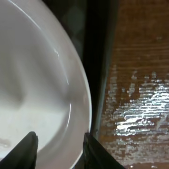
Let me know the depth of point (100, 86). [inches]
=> 4.3 in, roughly.
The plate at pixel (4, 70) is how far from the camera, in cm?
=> I'd estimate 9.5 cm.
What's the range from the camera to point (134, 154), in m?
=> 0.140 m.
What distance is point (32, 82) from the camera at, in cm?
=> Maybe 9.8 cm.
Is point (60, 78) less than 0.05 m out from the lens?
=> nope
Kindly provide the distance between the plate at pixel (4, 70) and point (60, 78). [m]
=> 0.038 m or so.
